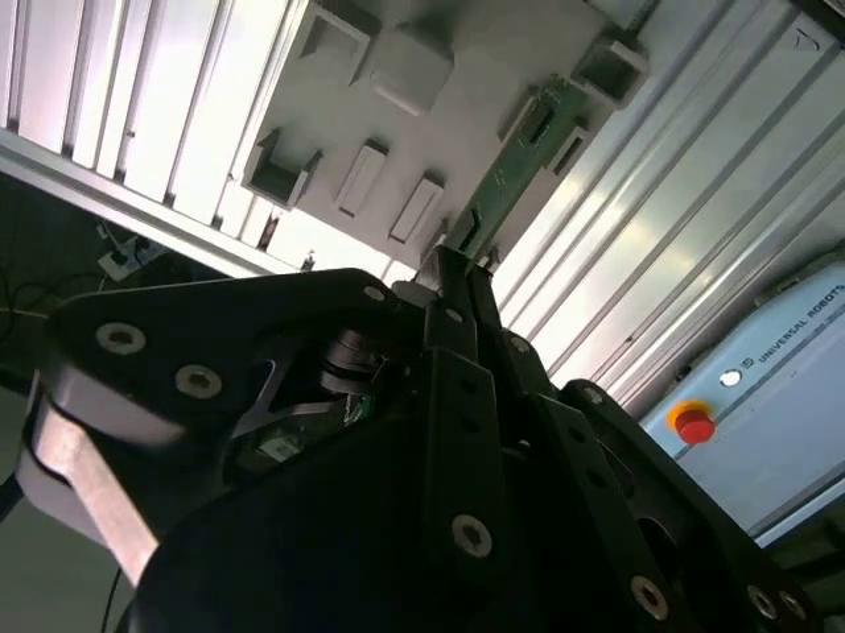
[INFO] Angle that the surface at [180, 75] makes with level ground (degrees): 0
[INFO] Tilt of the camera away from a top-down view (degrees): 33
